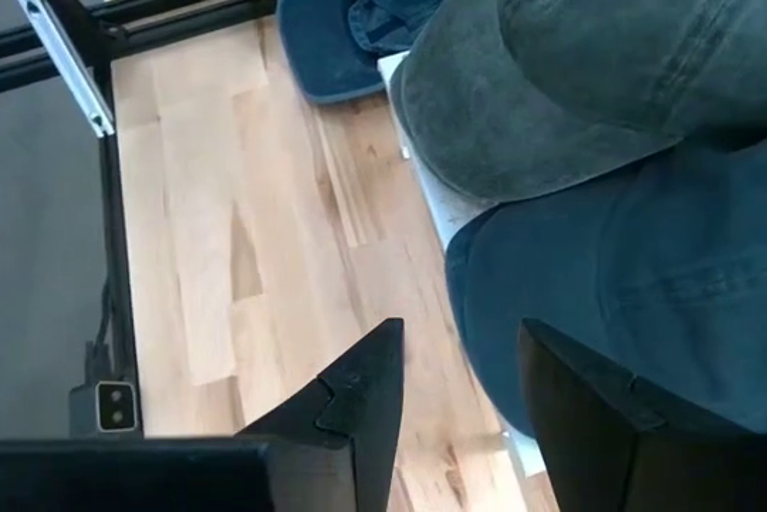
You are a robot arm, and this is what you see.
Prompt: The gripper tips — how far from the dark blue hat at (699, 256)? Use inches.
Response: 5.1

